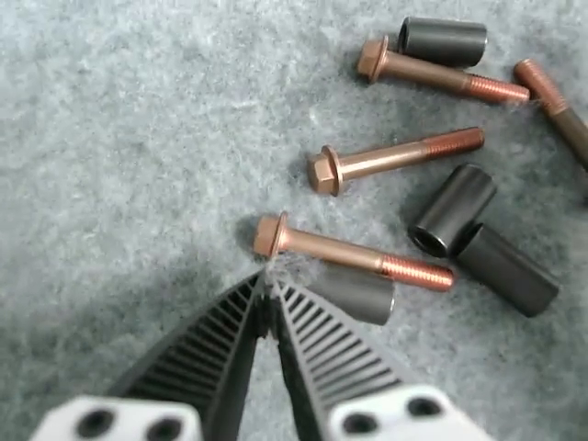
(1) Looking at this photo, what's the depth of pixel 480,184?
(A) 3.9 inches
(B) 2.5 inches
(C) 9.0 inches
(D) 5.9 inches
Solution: D
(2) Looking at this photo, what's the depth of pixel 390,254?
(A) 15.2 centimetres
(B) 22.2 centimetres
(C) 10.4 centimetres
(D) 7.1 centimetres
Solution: A
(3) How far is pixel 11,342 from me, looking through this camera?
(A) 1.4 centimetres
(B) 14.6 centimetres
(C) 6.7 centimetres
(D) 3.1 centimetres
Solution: B
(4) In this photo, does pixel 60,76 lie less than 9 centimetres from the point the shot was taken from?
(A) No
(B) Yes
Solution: A
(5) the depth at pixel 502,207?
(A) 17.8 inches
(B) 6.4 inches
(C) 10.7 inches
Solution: B
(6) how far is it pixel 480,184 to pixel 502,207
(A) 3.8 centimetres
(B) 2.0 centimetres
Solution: B
